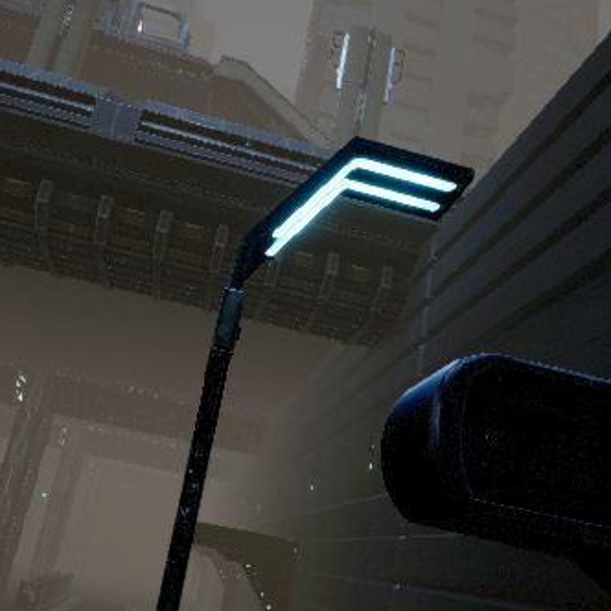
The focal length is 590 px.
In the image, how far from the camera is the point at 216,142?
14237 mm

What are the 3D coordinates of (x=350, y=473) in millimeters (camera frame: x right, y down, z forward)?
(1252, 4790, 16175)

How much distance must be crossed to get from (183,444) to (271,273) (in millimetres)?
34619

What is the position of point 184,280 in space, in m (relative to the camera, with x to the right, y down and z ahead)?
(-2.98, -0.53, 14.50)

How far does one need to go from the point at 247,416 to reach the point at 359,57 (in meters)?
19.0

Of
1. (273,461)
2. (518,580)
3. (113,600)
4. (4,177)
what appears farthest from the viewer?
(113,600)

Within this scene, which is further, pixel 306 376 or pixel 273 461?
pixel 273 461

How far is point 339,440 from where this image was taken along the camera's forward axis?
716 inches

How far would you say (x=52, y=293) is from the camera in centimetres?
2123

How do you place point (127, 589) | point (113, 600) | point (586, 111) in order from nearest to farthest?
point (586, 111) < point (113, 600) < point (127, 589)

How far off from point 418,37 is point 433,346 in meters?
48.1

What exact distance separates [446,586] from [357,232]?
8302mm

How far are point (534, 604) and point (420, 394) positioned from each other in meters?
6.21

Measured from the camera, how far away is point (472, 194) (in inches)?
497

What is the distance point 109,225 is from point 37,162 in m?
1.99

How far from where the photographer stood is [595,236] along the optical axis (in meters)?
8.13

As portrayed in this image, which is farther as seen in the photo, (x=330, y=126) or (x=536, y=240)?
(x=330, y=126)

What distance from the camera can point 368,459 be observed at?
1500 cm

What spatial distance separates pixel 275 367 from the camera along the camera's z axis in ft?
81.5

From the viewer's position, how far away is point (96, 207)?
531 inches

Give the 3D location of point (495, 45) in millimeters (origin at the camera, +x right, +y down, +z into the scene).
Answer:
(16152, -21806, 56678)

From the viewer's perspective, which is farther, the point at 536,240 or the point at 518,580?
the point at 536,240

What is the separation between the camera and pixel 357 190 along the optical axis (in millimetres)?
2811
